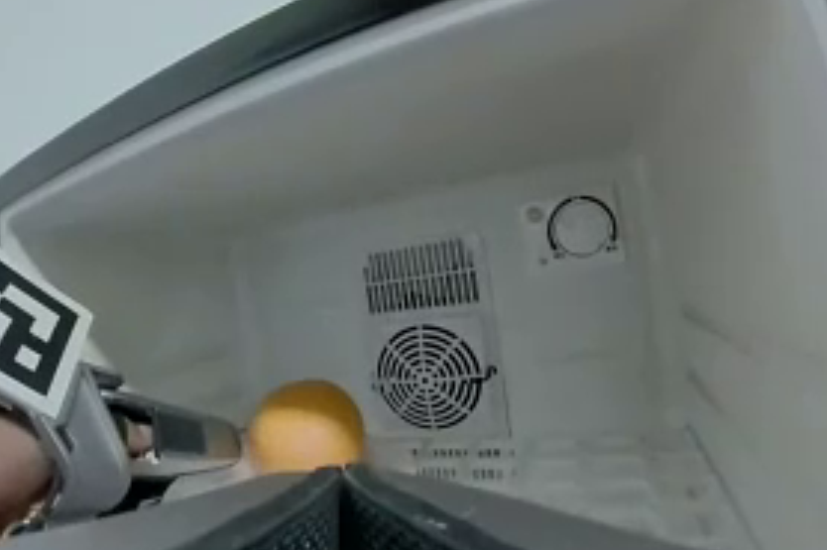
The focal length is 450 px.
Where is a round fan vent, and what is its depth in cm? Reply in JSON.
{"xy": [432, 379], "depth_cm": 31.4}
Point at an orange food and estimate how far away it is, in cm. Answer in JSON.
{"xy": [307, 426], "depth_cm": 24.6}
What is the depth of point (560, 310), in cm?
27.5
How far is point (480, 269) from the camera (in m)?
0.301
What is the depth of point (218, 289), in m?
0.371
